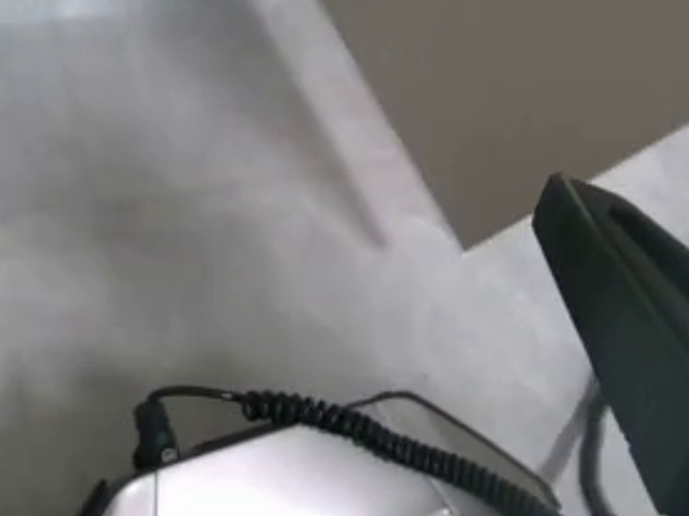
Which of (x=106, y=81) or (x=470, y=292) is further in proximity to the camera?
(x=470, y=292)

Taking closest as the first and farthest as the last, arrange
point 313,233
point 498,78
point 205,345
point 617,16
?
point 617,16 → point 498,78 → point 205,345 → point 313,233

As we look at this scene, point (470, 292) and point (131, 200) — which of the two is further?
point (470, 292)

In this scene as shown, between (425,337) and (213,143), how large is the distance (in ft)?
1.087

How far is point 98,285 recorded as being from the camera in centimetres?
82.1

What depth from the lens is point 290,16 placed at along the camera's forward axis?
3.415ft

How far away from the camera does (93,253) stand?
82.9 centimetres

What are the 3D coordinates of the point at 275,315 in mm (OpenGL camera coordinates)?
(-78, -63, -900)

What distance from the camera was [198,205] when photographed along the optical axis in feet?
2.957

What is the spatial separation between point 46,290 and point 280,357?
0.853 feet

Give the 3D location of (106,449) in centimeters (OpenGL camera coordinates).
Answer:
(-23.3, -18.8, -77.3)

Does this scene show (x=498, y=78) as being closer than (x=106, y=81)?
Yes

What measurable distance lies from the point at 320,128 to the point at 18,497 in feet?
1.801

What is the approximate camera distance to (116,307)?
82.1 centimetres

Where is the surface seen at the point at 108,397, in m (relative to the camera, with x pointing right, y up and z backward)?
(-0.235, -0.140, -0.789)

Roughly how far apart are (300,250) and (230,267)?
0.089m

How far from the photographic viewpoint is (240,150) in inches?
37.36

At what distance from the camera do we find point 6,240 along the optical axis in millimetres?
792

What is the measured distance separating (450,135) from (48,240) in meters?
0.417

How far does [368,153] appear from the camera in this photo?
102.7 cm

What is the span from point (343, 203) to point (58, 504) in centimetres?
47.0

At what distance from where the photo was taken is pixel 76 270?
81.4 centimetres

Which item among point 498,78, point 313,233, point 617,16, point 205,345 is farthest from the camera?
point 313,233
